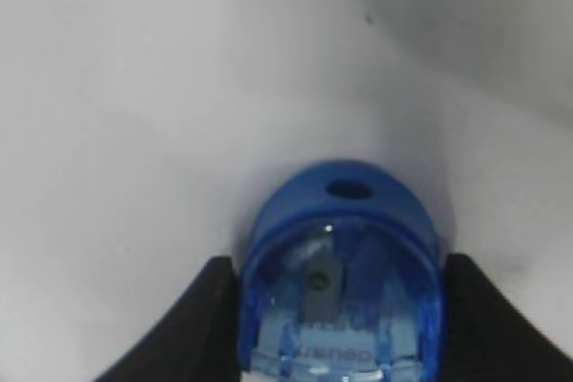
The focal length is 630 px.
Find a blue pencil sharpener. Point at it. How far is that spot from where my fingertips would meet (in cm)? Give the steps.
Where the fingertips would meet: at (334, 273), depth ≈ 12.1 cm
Blue pencil sharpener: at (342, 271), depth ≈ 10.7 cm
Ahead = object depth - fingertip depth = 10.7 - 12.1 = -1.4 cm
Right of the fingertips ≈ 0.1 cm
Down from the fingertips ≈ -0.3 cm
Total distance = sqrt(ahead^2 + right^2 + down^2) = sqrt((-1.4)^2 + 0.1^2 + (-0.3)^2) = 1.4 cm
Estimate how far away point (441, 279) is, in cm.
10.6
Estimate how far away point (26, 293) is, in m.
0.126
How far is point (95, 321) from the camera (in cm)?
12.8
